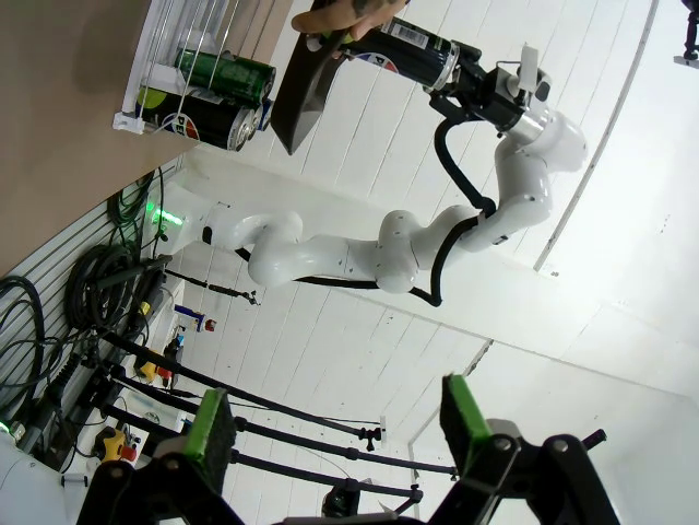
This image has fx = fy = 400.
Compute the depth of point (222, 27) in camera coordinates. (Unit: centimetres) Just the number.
55.5
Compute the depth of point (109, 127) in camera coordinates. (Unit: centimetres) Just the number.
37.0
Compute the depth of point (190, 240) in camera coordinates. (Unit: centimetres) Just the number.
98.2
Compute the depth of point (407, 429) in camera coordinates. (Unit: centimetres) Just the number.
307.3
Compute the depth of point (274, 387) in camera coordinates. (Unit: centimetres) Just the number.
280.9
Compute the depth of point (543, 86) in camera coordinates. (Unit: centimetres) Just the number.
49.8
